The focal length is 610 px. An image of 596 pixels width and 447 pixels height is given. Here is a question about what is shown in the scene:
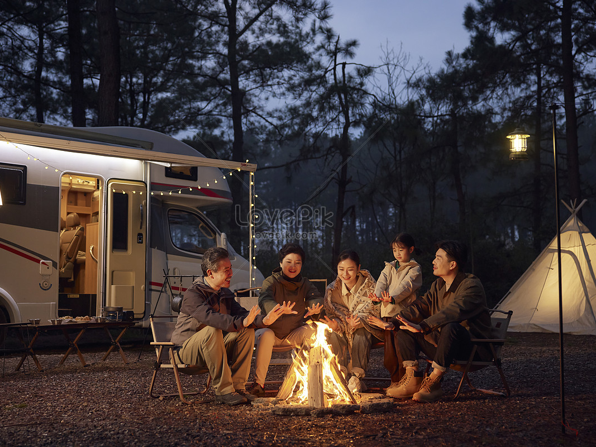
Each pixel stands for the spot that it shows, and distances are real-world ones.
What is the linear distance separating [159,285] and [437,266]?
4.51 m

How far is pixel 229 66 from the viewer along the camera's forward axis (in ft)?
50.2

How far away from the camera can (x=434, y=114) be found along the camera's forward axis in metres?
16.2

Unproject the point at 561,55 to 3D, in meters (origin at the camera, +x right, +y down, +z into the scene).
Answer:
(6.27, -4.02, 14.72)

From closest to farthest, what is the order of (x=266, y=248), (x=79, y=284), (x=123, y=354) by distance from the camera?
(x=123, y=354) < (x=79, y=284) < (x=266, y=248)

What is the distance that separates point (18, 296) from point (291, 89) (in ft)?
33.4

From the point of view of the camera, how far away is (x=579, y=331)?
9.34 meters

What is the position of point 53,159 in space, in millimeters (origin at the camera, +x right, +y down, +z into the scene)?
(-2893, -756, 7159)

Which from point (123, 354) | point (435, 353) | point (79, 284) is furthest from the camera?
point (79, 284)

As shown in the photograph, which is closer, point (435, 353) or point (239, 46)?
point (435, 353)

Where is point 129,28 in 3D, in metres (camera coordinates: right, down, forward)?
(-4.08, -4.72, 14.67)

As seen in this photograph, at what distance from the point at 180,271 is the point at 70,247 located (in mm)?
1495

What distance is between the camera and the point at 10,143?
22.2ft

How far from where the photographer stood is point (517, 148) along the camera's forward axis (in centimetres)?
711

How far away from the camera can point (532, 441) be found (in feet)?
10.6

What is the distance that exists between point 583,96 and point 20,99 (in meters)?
13.7

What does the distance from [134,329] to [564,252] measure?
750 cm

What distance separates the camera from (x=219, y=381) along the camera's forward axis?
4.19 m

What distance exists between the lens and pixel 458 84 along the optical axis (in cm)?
1568

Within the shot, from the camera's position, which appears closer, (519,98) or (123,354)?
(123,354)

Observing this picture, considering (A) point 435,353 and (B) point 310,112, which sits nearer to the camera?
(A) point 435,353

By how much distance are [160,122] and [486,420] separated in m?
13.2

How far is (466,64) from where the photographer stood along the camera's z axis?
51.4ft
